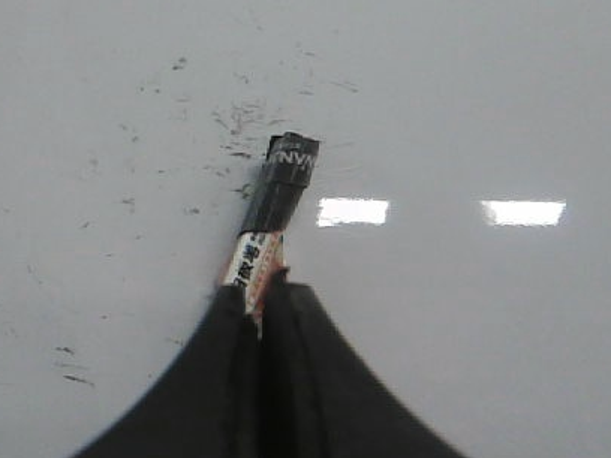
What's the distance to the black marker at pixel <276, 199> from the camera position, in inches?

Around 11.4 inches

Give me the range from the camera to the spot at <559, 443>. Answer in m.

Around 0.325 metres

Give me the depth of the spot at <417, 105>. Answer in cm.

Around 32.9 centimetres

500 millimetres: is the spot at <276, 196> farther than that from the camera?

No

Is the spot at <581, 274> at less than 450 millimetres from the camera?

Yes

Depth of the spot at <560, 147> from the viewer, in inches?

Around 13.0 inches

